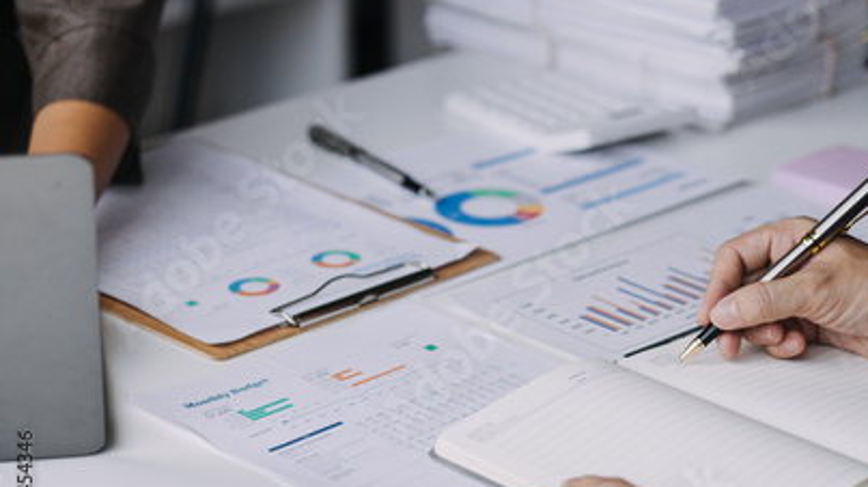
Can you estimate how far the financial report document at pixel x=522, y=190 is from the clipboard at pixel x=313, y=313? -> 21.8 cm
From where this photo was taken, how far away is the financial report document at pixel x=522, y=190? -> 125.3 cm
